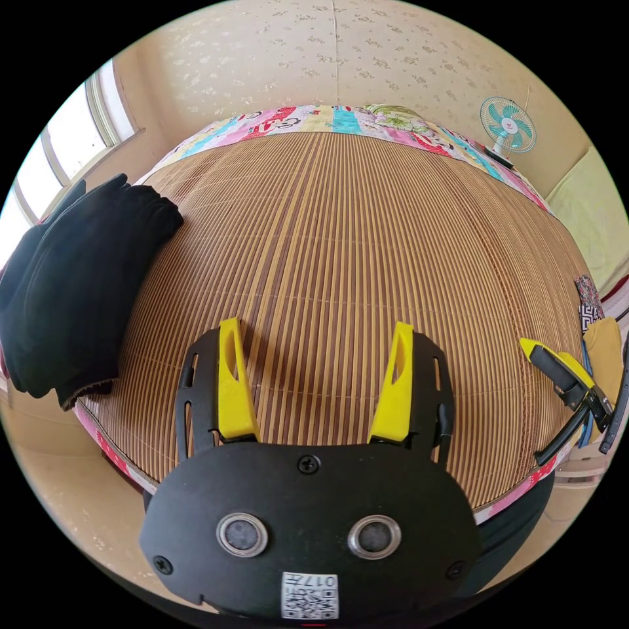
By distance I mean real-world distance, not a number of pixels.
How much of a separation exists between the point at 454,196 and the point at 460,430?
44.2cm

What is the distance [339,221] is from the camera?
238mm

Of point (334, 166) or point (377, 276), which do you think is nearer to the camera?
point (377, 276)

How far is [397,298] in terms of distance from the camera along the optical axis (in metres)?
0.19

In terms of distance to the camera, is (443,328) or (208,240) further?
(208,240)

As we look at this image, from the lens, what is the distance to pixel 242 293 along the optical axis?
19.6cm

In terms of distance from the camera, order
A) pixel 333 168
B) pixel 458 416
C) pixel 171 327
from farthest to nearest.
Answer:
1. pixel 333 168
2. pixel 171 327
3. pixel 458 416

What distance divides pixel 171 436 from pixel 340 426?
17.6 centimetres

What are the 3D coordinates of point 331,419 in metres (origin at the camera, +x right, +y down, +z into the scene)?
(0.013, 0.086, 0.147)

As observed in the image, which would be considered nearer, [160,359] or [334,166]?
[160,359]

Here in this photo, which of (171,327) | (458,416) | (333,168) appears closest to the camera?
(458,416)

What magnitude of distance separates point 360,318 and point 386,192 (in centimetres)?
25.6

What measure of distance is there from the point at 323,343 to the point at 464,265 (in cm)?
23.5

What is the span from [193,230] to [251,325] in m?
0.22

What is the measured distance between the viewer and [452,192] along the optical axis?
29.3cm

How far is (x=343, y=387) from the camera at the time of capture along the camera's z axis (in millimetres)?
158

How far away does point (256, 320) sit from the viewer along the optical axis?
182mm

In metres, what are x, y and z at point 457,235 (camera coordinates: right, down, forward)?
(0.230, -0.139, 0.234)

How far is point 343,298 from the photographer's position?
7.55 inches

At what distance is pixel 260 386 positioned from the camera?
0.16 m

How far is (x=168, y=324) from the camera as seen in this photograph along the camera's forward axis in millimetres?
184

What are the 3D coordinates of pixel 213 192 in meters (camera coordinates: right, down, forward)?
(-0.214, -0.263, 0.293)

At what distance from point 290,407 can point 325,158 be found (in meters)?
0.48
